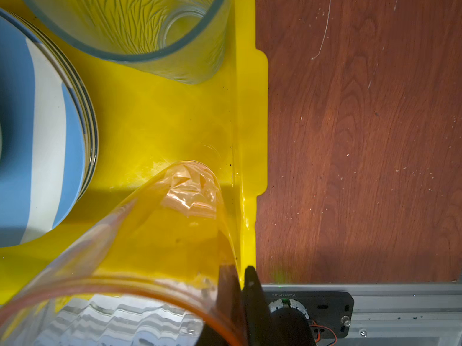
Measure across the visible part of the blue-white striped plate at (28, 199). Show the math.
Real span ≈ 17.7 cm
Edge pixels: (25, 35), (25, 242)
Span in pixels = 242 - 35 = 207 px
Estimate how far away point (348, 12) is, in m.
0.204
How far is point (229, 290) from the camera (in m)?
0.077
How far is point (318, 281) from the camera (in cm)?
28.2
